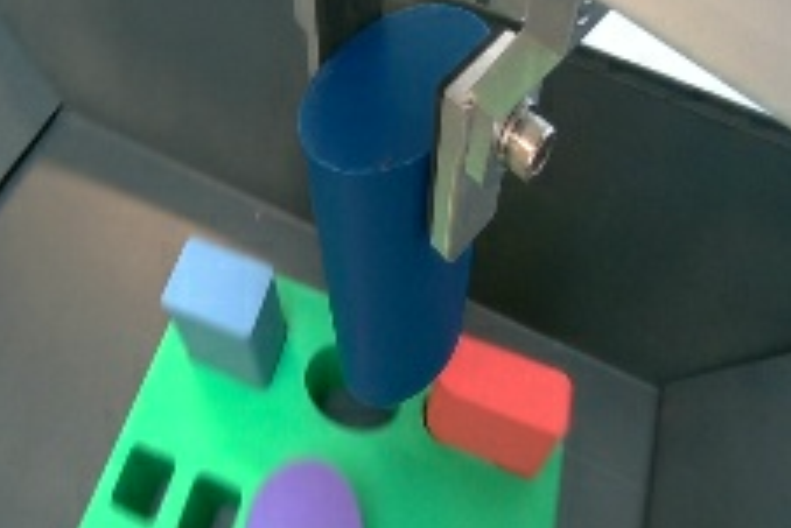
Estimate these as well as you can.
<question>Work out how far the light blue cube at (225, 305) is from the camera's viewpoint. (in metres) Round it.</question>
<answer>0.27 m</answer>
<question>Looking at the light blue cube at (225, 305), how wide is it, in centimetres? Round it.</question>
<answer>7 cm</answer>
